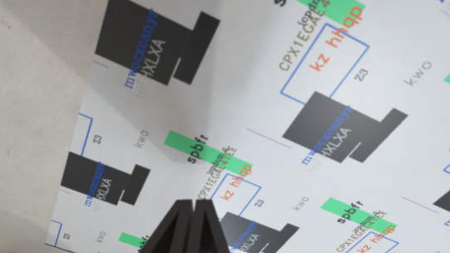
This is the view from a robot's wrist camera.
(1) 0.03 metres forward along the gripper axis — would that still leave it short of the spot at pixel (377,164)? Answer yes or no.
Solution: no
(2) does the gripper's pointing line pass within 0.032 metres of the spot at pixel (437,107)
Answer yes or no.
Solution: no
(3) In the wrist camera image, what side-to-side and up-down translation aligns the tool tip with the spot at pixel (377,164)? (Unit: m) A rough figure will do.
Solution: Just 0.05 metres right and 0.01 metres up.
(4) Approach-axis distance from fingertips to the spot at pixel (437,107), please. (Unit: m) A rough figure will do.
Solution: Roughly 0.01 metres.
